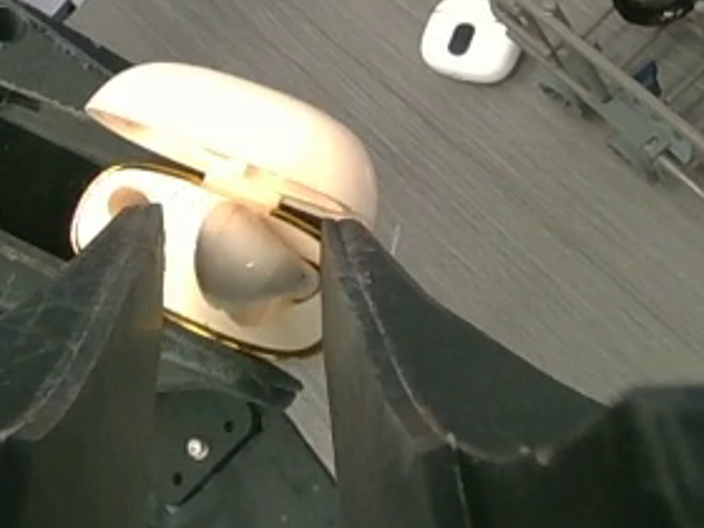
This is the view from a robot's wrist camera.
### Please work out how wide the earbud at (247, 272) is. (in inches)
My estimate is 0.7 in.

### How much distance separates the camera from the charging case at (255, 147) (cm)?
It's roughly 14.9 cm from the lens.

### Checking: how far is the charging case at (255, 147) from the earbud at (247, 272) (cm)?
Estimated: 2.0 cm.

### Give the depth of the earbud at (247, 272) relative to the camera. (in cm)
Depth: 15.3 cm.

